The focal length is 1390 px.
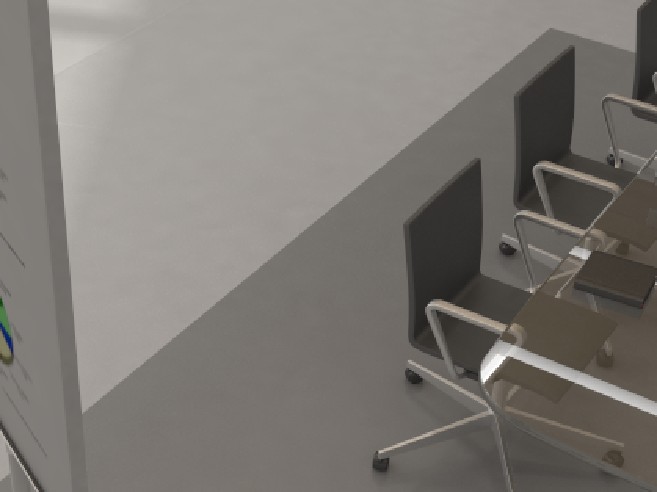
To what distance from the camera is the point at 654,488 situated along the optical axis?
3019mm

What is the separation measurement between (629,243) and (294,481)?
116cm

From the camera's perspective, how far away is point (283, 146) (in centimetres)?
559

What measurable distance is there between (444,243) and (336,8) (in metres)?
3.01

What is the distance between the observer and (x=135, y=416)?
4.20 metres

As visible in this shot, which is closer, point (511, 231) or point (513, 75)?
point (511, 231)

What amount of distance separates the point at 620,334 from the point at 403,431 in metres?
0.95

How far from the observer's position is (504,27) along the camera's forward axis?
6.59 meters

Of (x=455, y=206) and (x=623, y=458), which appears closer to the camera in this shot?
(x=623, y=458)

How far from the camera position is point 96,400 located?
14.0 ft

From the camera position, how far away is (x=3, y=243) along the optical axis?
7.31ft

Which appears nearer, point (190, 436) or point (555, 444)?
point (555, 444)

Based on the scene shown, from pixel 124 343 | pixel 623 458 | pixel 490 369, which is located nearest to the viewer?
pixel 623 458

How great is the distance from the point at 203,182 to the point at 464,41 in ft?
5.60

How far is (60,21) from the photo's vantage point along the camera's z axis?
590cm

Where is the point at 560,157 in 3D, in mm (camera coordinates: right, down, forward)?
(777, -293, 4725)

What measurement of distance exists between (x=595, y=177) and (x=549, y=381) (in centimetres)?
111

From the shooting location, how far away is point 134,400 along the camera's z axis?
4256 mm

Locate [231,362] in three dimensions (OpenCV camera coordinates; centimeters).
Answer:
(-31, 37, 443)

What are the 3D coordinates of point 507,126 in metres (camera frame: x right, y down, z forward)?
(0.73, -0.49, 5.80)

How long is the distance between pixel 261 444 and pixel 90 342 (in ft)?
2.42

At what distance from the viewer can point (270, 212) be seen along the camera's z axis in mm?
5185

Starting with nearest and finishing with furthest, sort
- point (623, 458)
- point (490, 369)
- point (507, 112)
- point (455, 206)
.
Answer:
1. point (623, 458)
2. point (490, 369)
3. point (455, 206)
4. point (507, 112)
